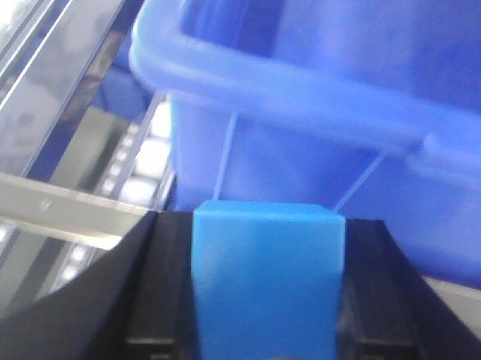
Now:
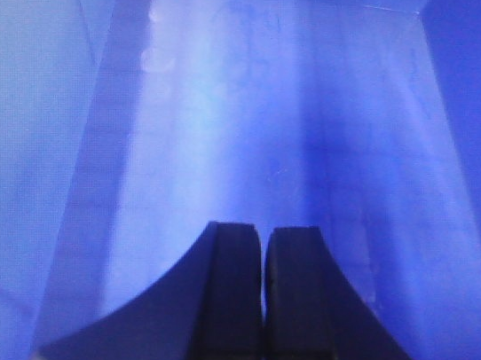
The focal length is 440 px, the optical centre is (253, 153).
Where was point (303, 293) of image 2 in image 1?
on the gripper
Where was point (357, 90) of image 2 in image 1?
[460, 0]
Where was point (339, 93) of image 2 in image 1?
[446, 0]
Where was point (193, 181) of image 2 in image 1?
[330, 32]
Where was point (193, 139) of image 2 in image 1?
[331, 7]
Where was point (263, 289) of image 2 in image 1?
on the gripper
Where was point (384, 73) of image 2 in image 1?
out of view
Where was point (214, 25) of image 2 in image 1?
out of view
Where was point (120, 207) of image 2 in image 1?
[278, 35]
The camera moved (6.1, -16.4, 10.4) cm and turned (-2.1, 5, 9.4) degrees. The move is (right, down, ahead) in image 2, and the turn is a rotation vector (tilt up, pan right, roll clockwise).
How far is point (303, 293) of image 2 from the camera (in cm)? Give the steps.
Same point in image 1: it moves with the camera, so can't triangulate
Depth by eye ≈ 8.4 cm
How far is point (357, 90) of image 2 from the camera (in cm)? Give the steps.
Same point in image 1: (460, 0)
Lens distortion: small
With the camera's turn undone = (460, 0) rotated by (2.1, -5, -9.4) degrees = (390, -41)
Parallax in y = -41 − 90 = -131 px
Pixels from centre = -41 − 153 = -194 px
Depth = (focal length × move down − pixels from centre × move ahead) ÷ parallax = (440 × (-16.4) − (-194) × 10.4) ÷ (-131) = (-7216 − (-2017.6)) ÷ (-131) = -5198.4 ÷ (-131) = 39.7 cm
